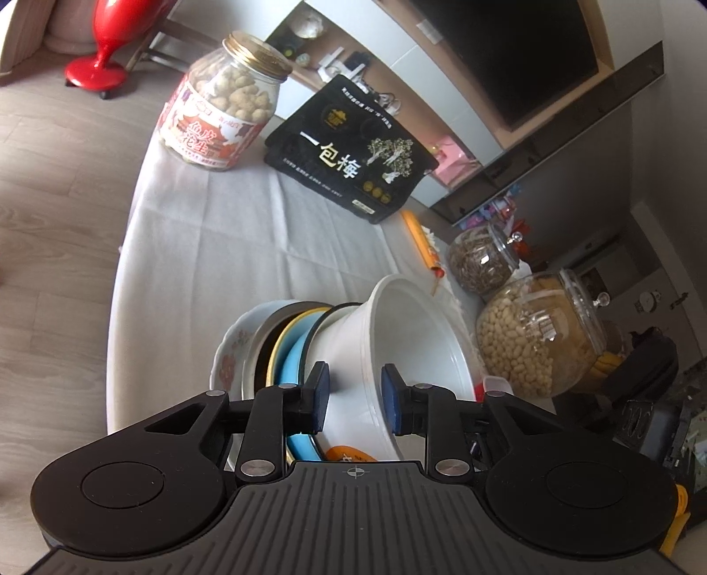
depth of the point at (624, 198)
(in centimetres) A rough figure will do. approx. 318 centimetres
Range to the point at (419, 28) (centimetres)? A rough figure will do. approx. 133 centimetres
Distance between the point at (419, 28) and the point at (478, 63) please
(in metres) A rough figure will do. approx. 0.44 metres
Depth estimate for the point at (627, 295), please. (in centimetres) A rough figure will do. approx. 381 centimetres
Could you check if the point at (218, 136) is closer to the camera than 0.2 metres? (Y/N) N
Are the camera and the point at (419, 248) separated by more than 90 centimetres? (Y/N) N
